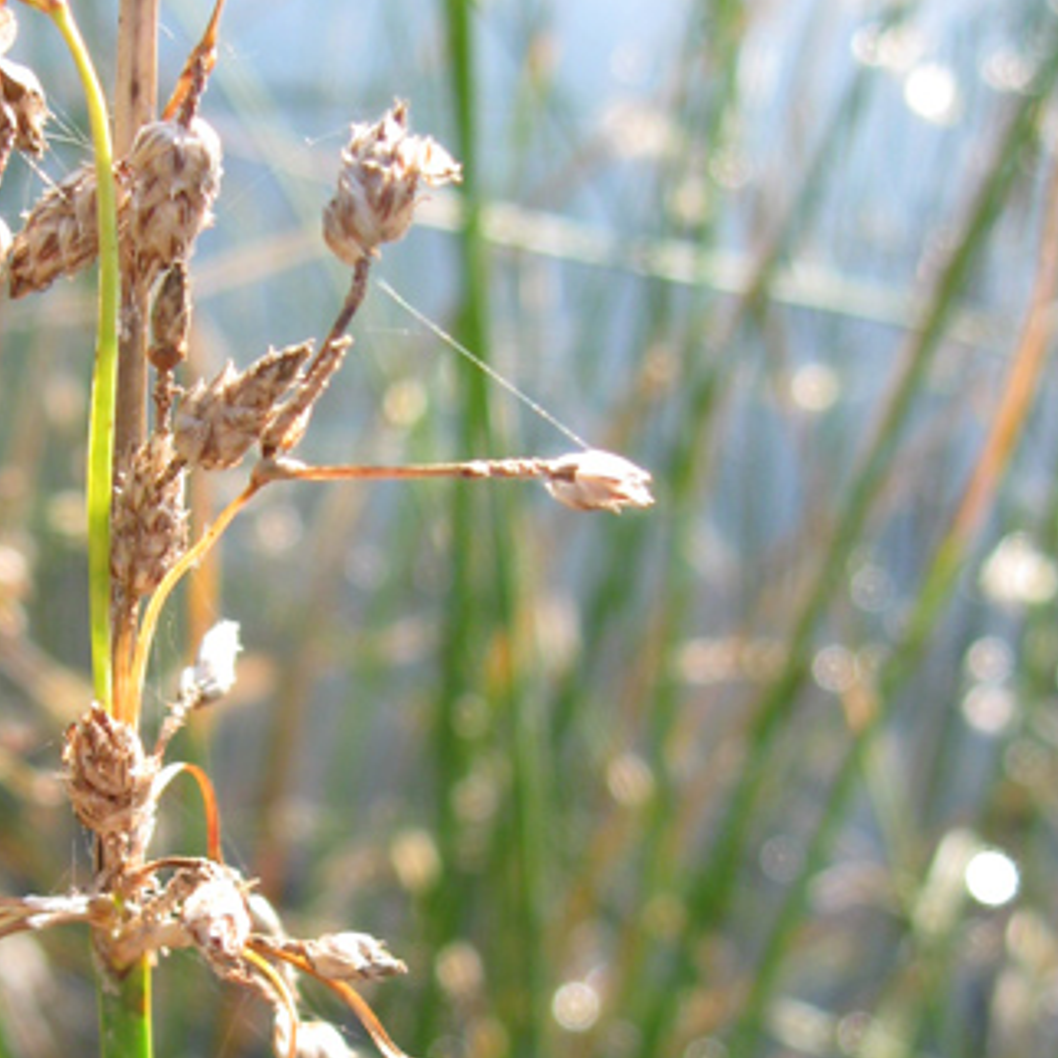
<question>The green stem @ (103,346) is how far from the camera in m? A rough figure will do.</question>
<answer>roughly 0.13m</answer>
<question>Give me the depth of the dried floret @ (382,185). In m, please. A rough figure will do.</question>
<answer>roughly 0.13m</answer>
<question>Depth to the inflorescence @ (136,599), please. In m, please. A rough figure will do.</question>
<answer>roughly 0.13m</answer>
